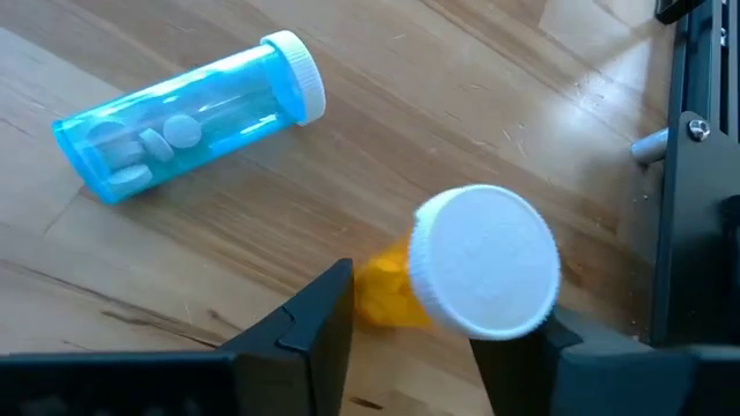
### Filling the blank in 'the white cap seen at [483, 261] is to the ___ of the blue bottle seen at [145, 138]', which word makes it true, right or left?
Right.

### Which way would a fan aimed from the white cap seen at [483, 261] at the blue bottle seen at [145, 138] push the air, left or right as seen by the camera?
Left.

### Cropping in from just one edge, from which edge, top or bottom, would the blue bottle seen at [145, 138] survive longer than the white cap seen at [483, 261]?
Bottom.

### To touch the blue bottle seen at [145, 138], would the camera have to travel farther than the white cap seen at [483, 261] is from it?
Yes.

